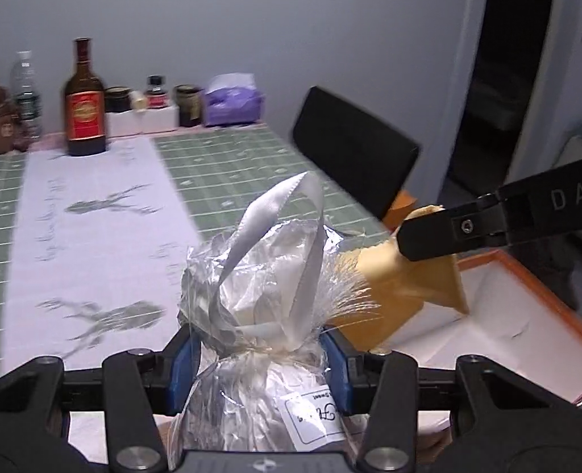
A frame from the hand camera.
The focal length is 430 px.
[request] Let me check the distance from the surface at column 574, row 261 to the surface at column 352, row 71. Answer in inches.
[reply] Approximately 67 in.
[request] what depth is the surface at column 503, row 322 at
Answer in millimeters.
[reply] 495 mm or so.
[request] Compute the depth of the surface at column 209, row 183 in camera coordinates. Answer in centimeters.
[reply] 78 cm from the camera.
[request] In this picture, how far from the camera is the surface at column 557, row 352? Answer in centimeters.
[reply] The camera is 42 cm from the surface at column 557, row 352.
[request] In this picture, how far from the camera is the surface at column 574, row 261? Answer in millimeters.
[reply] About 1973 mm from the camera.
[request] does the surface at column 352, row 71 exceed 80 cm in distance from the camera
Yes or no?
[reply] yes
